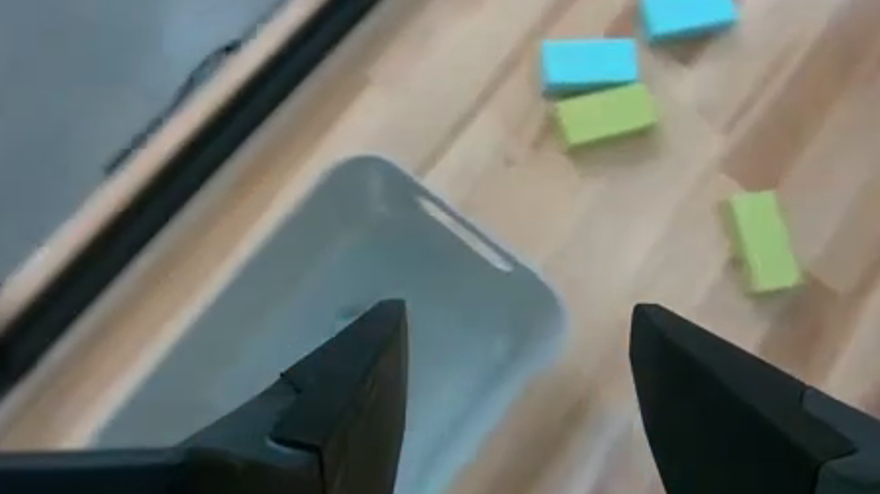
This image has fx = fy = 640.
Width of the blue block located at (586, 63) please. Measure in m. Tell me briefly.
0.034 m
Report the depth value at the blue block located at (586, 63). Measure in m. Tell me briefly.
It's about 0.401 m away.
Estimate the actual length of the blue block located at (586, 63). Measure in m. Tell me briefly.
0.062 m end to end.
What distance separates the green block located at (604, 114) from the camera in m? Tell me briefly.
Around 0.395 m.
